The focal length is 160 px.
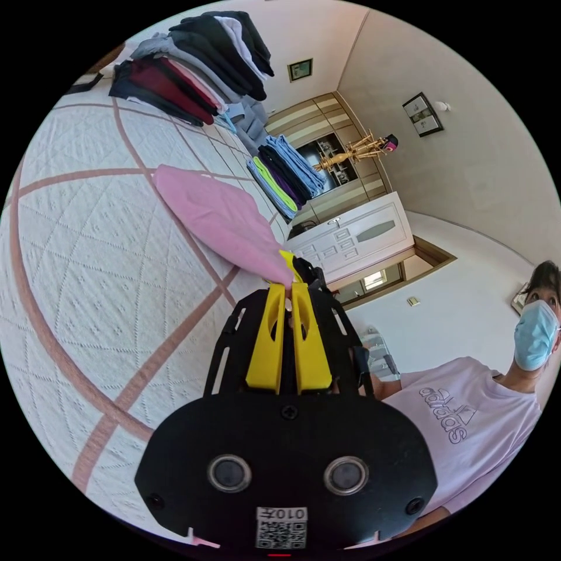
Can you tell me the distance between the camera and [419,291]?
1.443 meters

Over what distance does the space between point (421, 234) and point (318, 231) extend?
1884 millimetres

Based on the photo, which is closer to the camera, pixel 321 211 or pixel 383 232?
pixel 383 232

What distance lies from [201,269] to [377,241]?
9.167ft

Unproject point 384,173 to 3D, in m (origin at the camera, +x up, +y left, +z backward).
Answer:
(2.611, -2.376, -2.822)

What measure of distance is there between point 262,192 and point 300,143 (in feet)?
11.838

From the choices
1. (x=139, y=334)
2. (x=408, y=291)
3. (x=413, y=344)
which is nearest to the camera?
(x=139, y=334)

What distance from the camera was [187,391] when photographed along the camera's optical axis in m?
0.123

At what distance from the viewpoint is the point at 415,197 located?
237.2 centimetres

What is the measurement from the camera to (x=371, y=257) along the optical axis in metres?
2.481

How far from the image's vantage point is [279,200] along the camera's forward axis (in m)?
0.838

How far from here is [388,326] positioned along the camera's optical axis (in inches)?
52.97

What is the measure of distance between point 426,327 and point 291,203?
5.018 ft

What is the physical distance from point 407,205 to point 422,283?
2515 mm

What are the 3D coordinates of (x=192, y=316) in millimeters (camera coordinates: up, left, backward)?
(-35, 104, -170)

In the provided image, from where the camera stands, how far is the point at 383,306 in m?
1.601

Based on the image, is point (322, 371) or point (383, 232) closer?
point (322, 371)

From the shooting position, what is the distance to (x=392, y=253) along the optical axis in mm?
2380

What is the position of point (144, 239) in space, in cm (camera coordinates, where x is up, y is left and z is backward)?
(5.0, 15.1, -13.6)

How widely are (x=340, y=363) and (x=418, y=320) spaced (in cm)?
172.5

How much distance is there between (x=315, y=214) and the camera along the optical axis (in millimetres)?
3682

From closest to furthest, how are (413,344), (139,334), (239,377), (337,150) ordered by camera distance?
(239,377)
(139,334)
(413,344)
(337,150)

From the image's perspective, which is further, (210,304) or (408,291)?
(408,291)
